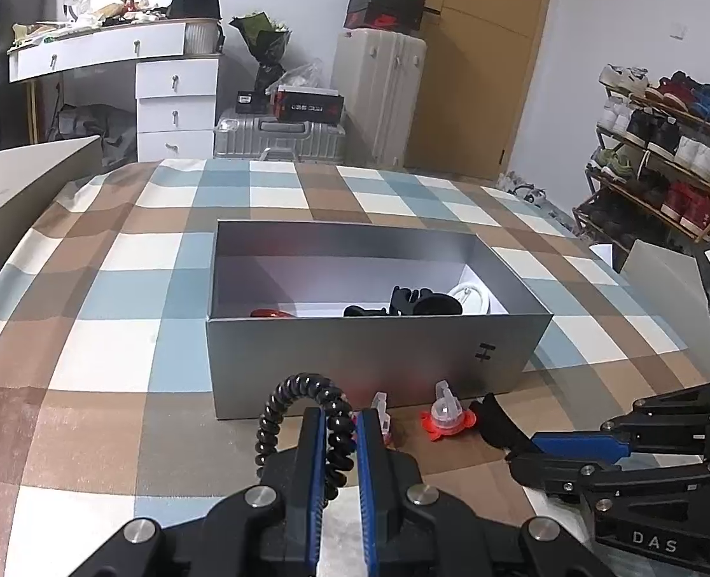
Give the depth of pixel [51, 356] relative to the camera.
0.185m
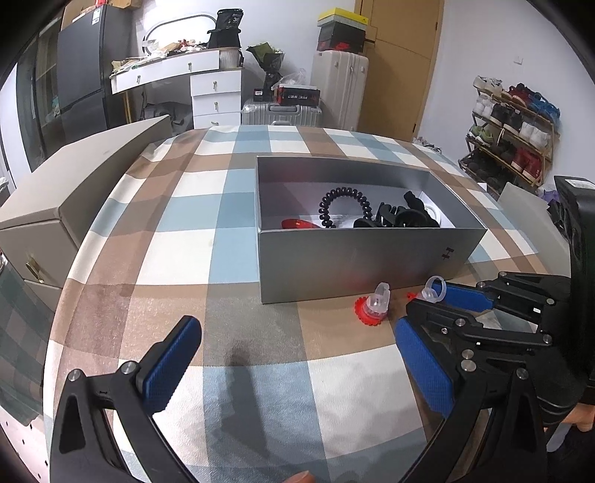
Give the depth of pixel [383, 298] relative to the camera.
0.146m
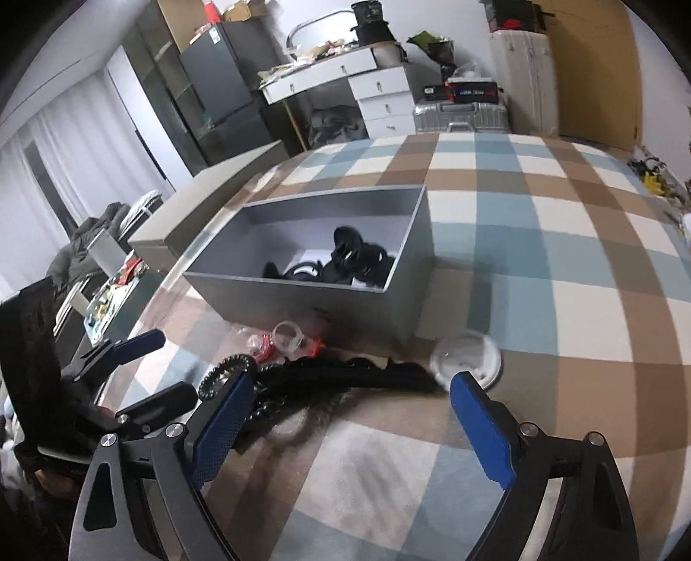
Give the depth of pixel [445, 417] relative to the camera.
0.129m
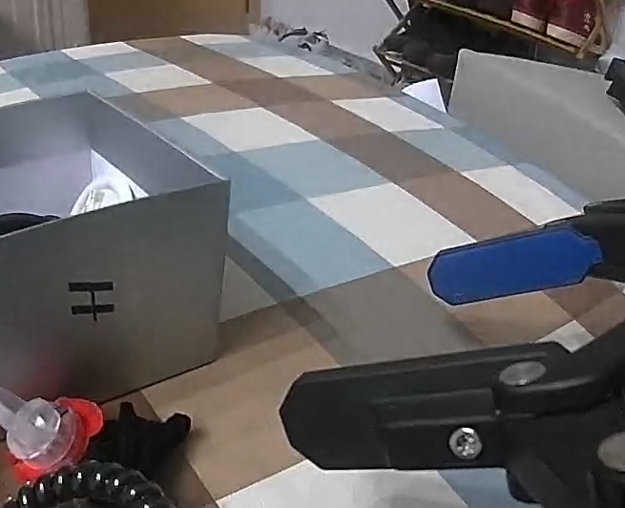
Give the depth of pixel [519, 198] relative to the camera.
0.366m
